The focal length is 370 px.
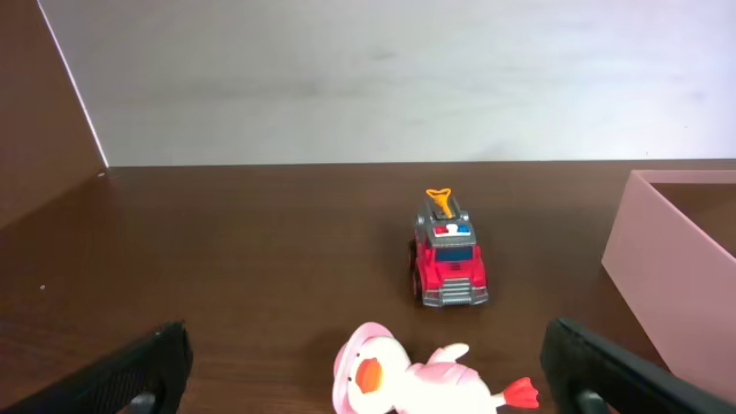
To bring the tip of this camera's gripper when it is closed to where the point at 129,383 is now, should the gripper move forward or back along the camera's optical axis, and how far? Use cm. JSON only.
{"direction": "back", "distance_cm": 2.3}

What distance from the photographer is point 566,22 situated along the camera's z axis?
505mm

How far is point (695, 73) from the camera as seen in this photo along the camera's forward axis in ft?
1.704

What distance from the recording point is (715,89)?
527 millimetres

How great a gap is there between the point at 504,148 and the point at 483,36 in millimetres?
175

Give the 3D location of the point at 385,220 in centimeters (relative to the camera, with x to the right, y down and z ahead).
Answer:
(2.0, 1.6, 47.3)

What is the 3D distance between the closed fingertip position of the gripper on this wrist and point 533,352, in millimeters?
246

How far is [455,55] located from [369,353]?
1.491ft

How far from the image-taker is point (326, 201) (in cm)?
52.5

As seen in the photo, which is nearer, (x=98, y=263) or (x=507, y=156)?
(x=98, y=263)

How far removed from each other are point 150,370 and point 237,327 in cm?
27.3

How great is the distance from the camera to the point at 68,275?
16.18 inches

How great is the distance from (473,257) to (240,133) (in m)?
0.468

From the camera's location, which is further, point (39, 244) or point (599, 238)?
point (39, 244)

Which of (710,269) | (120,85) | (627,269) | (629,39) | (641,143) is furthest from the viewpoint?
(120,85)

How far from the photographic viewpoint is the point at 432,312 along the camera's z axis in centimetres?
33.3

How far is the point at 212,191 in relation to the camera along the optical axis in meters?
0.577

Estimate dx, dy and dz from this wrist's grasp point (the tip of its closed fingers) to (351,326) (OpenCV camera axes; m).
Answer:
(-0.015, 0.069, 0.230)

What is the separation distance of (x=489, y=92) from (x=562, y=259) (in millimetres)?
287

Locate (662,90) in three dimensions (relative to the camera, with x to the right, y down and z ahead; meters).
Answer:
(0.425, -0.170, 0.534)

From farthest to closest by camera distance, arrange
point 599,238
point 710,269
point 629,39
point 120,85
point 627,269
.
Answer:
point 120,85 → point 629,39 → point 599,238 → point 627,269 → point 710,269

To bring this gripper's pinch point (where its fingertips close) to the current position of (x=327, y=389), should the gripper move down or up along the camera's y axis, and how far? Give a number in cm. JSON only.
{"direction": "down", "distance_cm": 10.0}

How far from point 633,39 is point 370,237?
0.453 meters

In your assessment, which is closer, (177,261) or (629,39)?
(177,261)

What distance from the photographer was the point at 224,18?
54.8 centimetres

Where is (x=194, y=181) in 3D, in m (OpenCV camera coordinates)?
(-0.289, -0.044, 0.616)

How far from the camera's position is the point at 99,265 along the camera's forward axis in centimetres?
42.5
